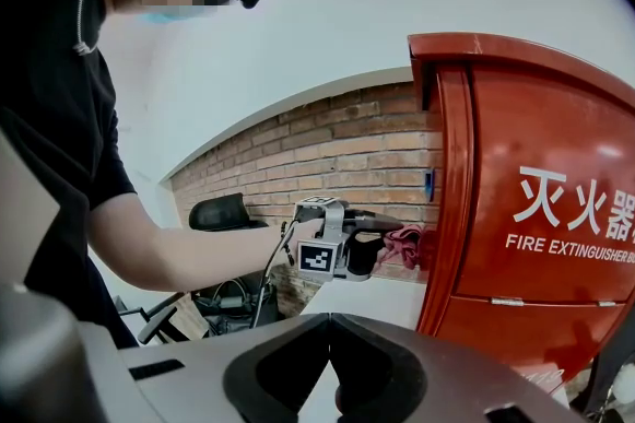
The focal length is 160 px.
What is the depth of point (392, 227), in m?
0.269
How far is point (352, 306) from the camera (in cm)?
52.7
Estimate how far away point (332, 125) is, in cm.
53.0
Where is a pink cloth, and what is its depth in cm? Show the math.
Location: (403, 241)
Edges: (385, 243), (416, 247)
Size in the image = √((416 - 385)² + (247 - 243)²) = 31 px
Physical size ≈ 5.0 cm
Distance from the camera = focal length · physical size / size in the image = 160 · 5.0 / 31 = 25.8 cm
